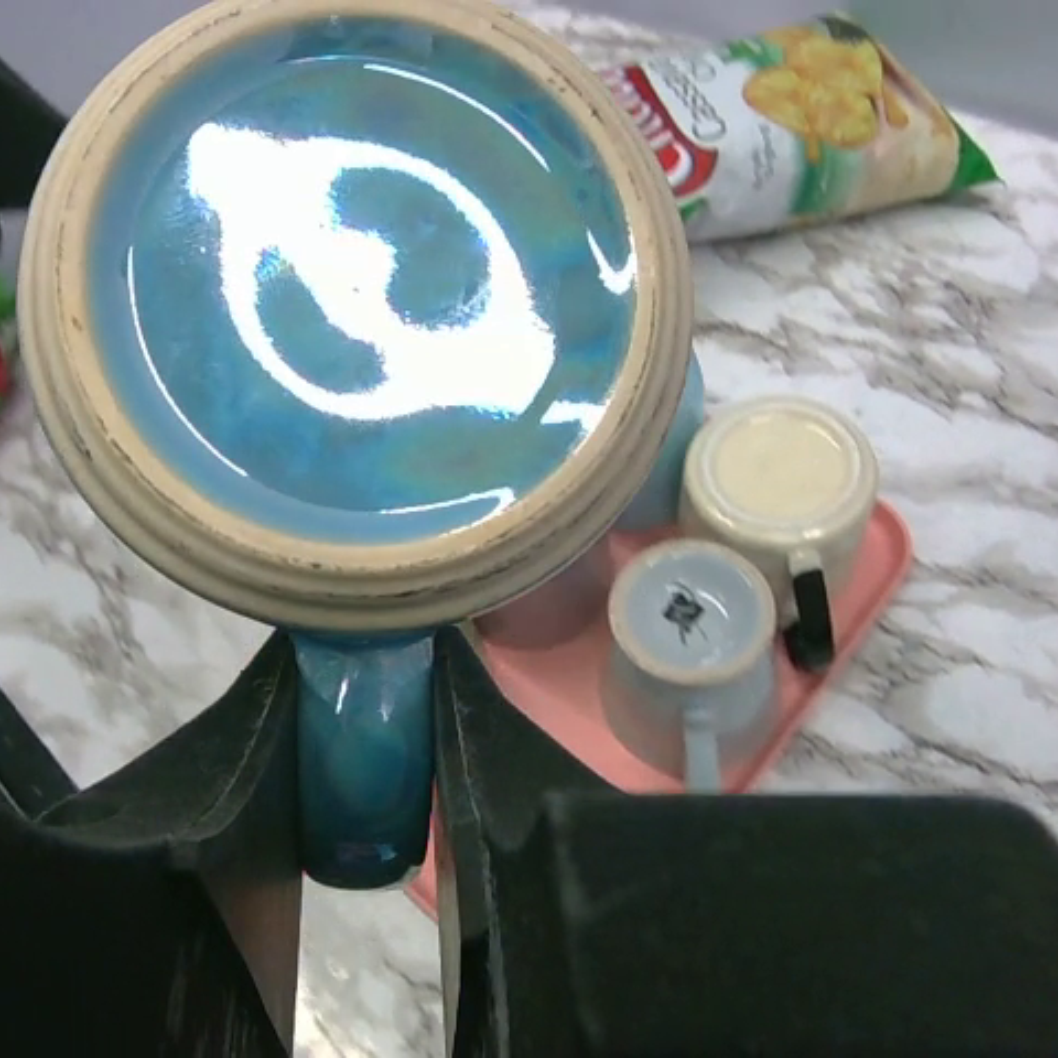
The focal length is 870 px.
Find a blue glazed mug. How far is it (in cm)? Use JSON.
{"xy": [355, 281], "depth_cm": 10.4}
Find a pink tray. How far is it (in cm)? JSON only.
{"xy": [552, 682], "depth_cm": 45.5}
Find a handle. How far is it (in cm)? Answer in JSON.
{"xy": [812, 633], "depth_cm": 38.5}
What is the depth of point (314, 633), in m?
0.098
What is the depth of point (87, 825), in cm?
7.0
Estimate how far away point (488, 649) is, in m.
0.473
